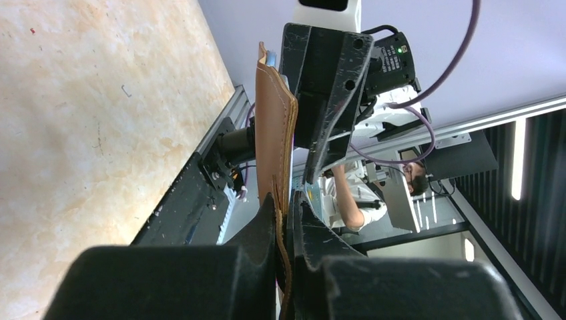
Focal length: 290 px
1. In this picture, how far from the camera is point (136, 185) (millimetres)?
310
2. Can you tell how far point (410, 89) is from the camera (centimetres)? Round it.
50
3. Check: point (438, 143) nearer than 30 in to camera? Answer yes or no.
no
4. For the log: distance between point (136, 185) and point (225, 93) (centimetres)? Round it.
39
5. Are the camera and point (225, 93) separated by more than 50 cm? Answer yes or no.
yes
